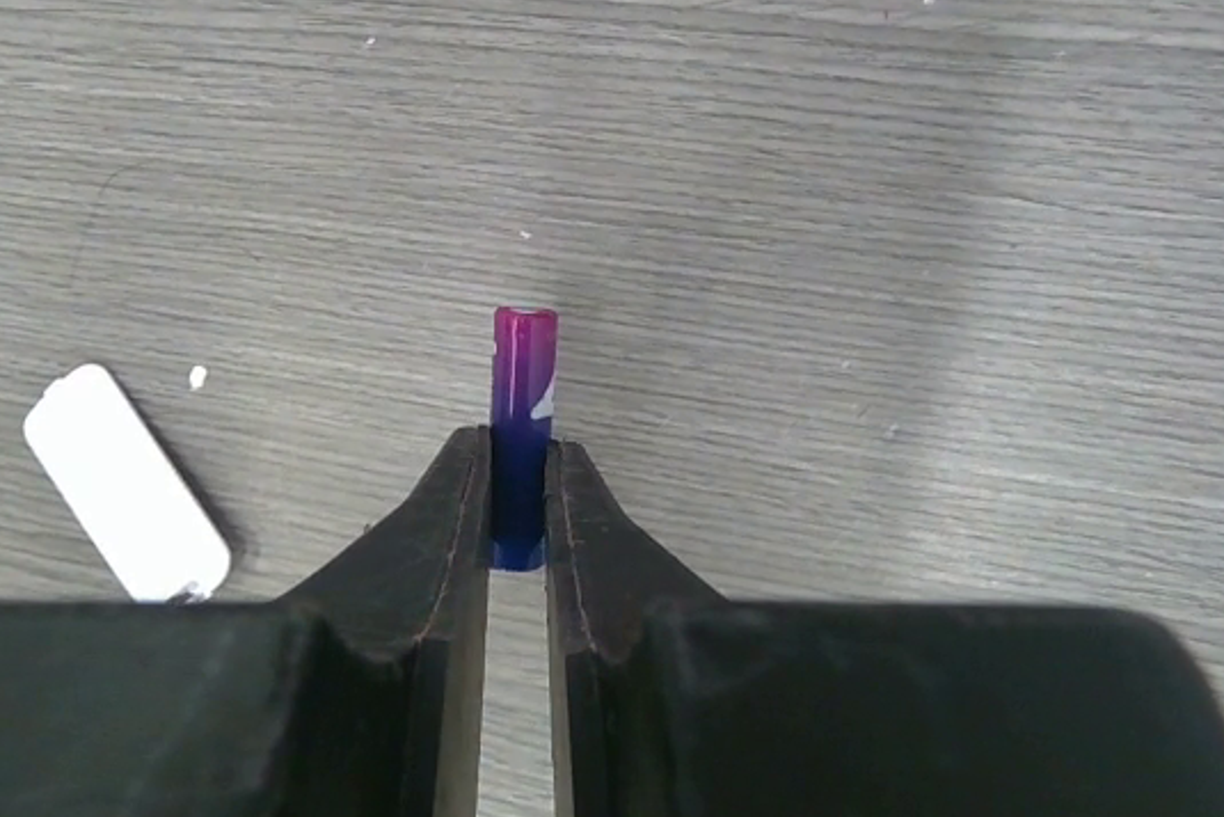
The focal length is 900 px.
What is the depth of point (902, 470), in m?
0.178
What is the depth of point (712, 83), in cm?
17.8
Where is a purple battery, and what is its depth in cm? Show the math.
Position in the image: (522, 381)
Edge pixels: (515, 568), (526, 310)
Size in pixels = sqrt((526 - 515)^2 + (568 - 310)^2) = 258 px
Physical size: about 4.2 cm
Depth = focal length * physical size / size in pixels = 900 * 4.2 / 258 = 14.7 cm
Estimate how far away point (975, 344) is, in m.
0.173
